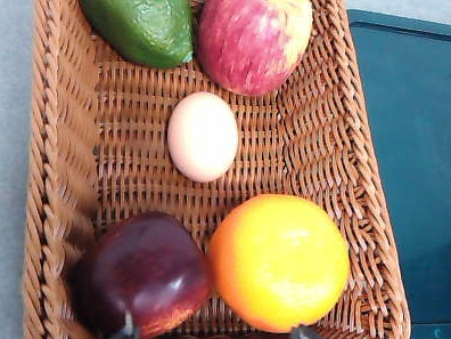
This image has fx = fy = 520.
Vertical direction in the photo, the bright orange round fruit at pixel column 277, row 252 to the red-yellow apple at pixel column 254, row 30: up.
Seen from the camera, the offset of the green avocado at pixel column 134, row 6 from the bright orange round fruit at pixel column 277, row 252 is 8.0 cm to the left, 14.3 cm up and 4.1 cm forward.
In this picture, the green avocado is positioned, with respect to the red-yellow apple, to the left.
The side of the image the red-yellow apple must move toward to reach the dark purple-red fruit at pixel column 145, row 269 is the left.
